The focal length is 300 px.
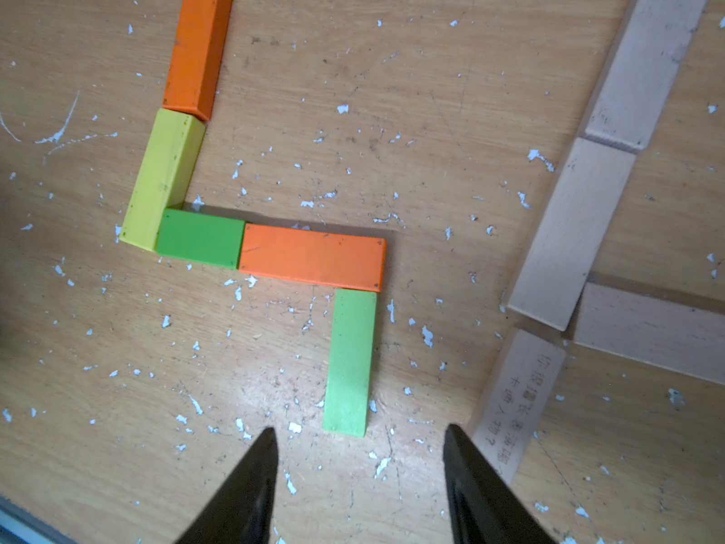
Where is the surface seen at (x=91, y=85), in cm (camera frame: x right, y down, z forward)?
(-21.5, -13.8, 23.3)

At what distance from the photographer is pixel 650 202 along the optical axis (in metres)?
0.164

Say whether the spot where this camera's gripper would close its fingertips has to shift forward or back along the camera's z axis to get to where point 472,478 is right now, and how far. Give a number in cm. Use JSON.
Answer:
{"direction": "back", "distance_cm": 2.1}

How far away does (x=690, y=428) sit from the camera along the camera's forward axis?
0.154 meters

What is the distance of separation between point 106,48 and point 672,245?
15.73 inches

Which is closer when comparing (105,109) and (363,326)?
(363,326)

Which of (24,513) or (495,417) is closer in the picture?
(495,417)

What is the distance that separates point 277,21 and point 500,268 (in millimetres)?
216

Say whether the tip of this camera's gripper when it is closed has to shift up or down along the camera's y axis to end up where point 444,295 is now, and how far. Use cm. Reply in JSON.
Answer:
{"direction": "up", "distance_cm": 3.7}

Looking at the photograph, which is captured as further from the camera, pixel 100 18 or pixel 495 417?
pixel 100 18

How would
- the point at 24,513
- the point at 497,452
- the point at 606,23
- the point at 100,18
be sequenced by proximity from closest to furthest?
the point at 497,452 → the point at 606,23 → the point at 24,513 → the point at 100,18

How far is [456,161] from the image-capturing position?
0.182m

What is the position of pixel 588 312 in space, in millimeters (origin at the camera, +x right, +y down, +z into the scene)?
(111, 19, 153)

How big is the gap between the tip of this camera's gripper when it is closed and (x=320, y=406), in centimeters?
9.6

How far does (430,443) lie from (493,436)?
0.035 metres

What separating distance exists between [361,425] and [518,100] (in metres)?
0.194

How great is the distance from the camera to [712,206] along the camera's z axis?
159 millimetres

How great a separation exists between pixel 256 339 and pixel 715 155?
0.887ft

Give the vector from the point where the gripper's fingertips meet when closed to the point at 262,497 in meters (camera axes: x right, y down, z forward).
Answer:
(-0.025, 0.006, -0.015)

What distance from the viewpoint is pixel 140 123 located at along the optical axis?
223 mm

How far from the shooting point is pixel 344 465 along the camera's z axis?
180mm

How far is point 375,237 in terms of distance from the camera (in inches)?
7.39

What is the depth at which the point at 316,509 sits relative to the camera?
7.09 inches

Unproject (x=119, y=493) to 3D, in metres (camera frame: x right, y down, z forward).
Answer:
(-0.165, 0.140, 0.203)

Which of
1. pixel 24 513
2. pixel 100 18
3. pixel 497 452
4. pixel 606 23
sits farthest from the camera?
pixel 100 18

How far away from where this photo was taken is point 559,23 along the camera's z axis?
179 millimetres

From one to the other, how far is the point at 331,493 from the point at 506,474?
3.84 inches
